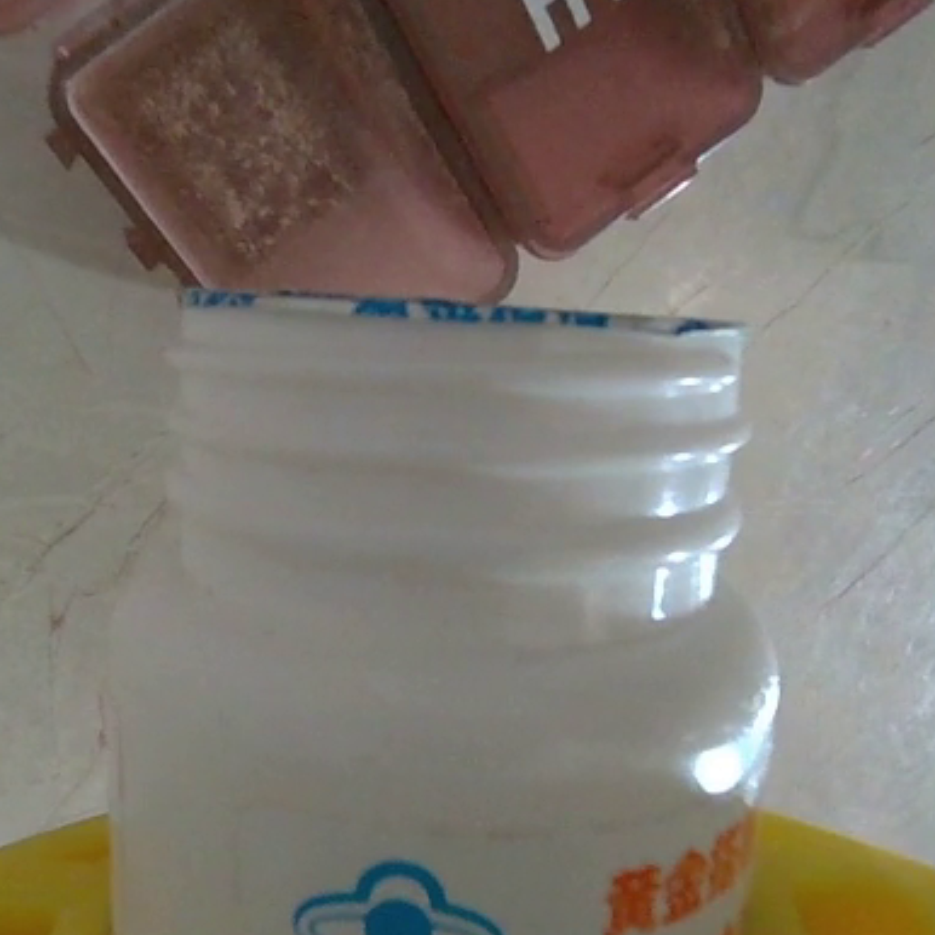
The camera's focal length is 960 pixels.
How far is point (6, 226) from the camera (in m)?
0.094
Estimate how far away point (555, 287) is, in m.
0.115
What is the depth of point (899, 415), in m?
0.141
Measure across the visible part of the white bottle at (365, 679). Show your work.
Physical size ~ 4.3 cm
Opposite edges: (112, 679), (778, 679)
Apparent size = 778 - 112 = 666 px
